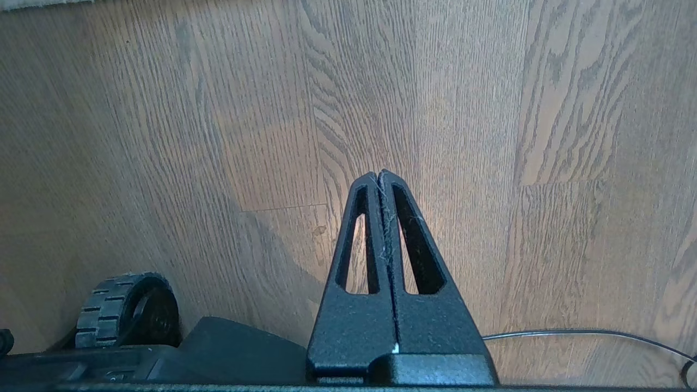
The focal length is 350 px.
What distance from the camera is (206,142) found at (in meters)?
0.445

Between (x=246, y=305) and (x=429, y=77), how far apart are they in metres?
0.427

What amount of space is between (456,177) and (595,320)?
13.81 inches

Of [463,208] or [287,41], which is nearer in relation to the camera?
[287,41]

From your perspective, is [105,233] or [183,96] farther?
[105,233]

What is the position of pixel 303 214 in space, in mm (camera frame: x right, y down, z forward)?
(-64, 21, 484)

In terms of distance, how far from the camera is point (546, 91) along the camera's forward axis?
0.411 metres

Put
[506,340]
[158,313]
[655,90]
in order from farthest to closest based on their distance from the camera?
[506,340], [158,313], [655,90]

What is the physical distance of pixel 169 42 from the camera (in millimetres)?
397

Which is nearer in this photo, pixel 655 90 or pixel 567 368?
pixel 655 90

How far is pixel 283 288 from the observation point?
0.536 m

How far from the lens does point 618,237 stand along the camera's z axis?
0.493 m

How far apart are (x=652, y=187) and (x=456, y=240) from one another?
0.268 metres

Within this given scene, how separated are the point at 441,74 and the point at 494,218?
207mm

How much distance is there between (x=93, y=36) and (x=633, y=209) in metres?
0.716

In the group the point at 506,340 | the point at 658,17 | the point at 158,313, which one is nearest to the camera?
the point at 658,17

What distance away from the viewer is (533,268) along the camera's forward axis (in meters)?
0.509

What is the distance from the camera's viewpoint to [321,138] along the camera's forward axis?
0.440m

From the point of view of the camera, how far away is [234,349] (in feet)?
1.590

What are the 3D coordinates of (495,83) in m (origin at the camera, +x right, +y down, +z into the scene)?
(0.171, -0.136, 0.408)

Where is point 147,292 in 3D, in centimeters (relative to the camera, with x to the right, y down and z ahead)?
(-27.4, 12.7, 47.3)

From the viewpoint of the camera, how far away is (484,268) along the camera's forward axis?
51.0cm

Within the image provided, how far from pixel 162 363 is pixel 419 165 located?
36.1 cm
